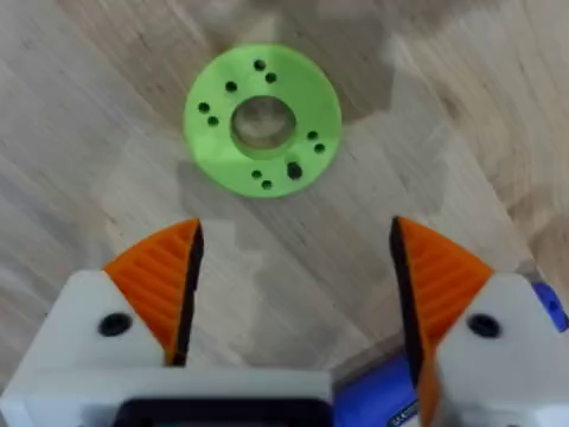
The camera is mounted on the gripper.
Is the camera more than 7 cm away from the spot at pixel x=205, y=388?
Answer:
Yes.
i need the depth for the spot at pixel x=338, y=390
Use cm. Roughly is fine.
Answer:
37 cm.
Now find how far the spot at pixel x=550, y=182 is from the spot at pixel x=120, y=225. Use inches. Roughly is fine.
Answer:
11 in.
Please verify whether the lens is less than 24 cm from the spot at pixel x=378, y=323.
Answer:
No.
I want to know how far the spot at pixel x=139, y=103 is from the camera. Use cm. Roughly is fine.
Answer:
25 cm.
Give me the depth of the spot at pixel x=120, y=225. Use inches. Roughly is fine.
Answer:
11 in.
